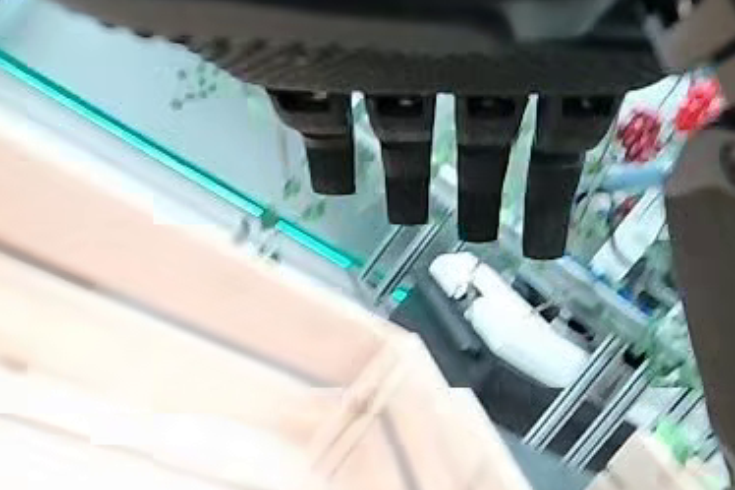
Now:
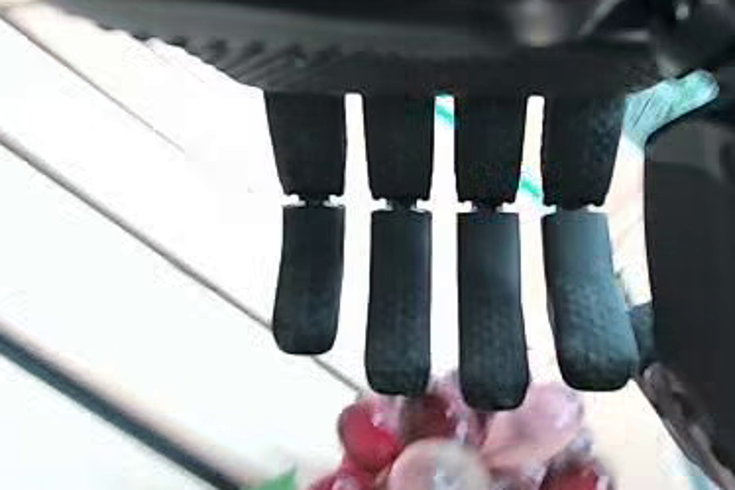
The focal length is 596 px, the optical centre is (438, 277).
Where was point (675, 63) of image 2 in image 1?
on the gripper
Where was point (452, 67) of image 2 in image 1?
on the gripper
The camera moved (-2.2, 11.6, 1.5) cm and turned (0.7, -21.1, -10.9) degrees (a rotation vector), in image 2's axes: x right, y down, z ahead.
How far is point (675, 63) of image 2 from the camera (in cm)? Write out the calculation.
In image 1: it moves with the camera, so can't triangulate
Depth by eye ≈ 6.6 cm
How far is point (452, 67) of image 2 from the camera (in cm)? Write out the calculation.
In image 1: it moves with the camera, so can't triangulate
Depth by eye ≈ 7.2 cm
